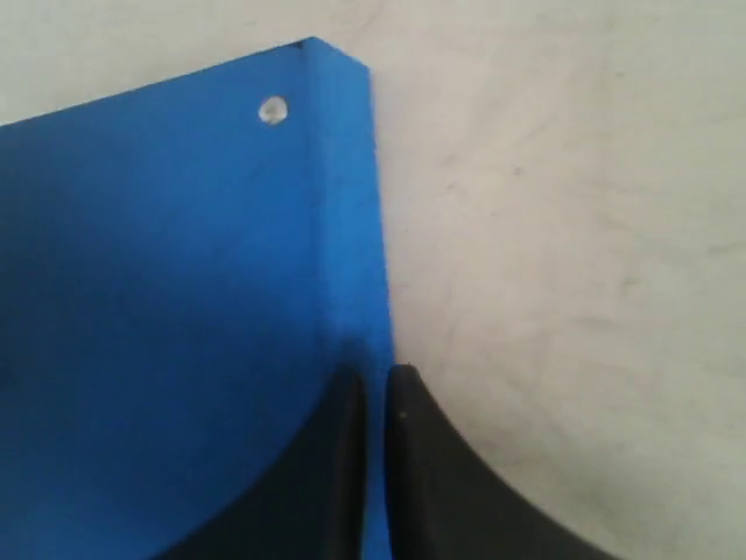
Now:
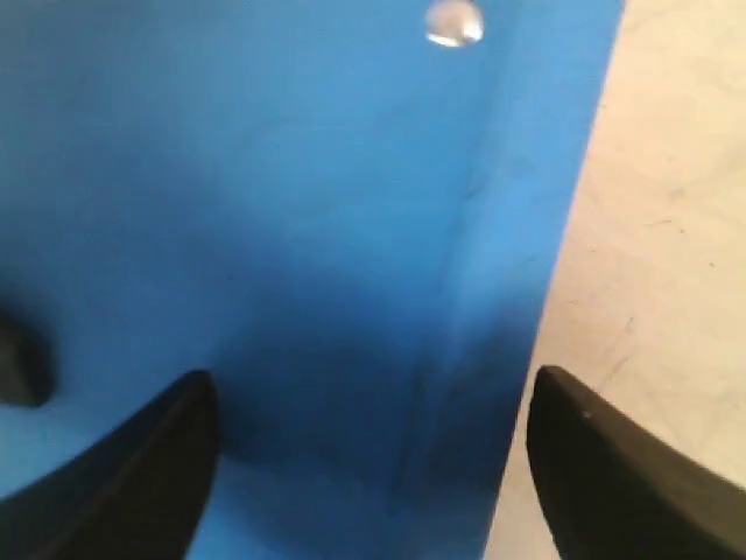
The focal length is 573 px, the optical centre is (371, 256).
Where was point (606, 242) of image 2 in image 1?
[412, 222]
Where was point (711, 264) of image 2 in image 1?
[494, 213]
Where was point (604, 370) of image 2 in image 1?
[443, 341]
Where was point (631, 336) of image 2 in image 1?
[453, 302]
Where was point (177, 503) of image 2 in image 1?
on the gripper
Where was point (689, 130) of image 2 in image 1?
[445, 97]
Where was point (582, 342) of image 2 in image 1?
[419, 321]
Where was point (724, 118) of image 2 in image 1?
[468, 76]
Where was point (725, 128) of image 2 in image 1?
[471, 86]
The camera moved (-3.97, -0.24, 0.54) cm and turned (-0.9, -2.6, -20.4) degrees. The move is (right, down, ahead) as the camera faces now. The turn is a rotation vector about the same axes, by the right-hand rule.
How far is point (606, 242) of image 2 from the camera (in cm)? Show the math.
Match in image 1: (412, 222)
Lens distortion: small
Without the rotation = (412, 222) rotated by (0.9, 2.6, 20.4) degrees = (449, 234)
Parallax in x = 449 - 606 = -157 px
Pixels from centre = 449 - 371 = 78 px
Depth = (focal length · move right - pixels from centre · move ahead) / parallax = (573 · (-3.97) - 78 · 0.54) / (-157) = (-2274.81 - 42.12) / (-157) = -2316.93 / (-157) = 14.8 cm
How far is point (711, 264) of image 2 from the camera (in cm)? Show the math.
Match in image 1: (494, 213)
Lens distortion: small
Without the rotation = (494, 213) rotated by (0.9, 2.6, 20.4) degrees = (530, 254)
Parallax in x = 530 - 711 = -181 px
Pixels from centre = 530 - 371 = 159 px
Depth = (focal length · move right - pixels from centre · move ahead) / parallax = (573 · (-3.97) - 159 · 0.54) / (-181) = (-2274.81 - 85.86) / (-181) = -2360.67 / (-181) = 13.0 cm
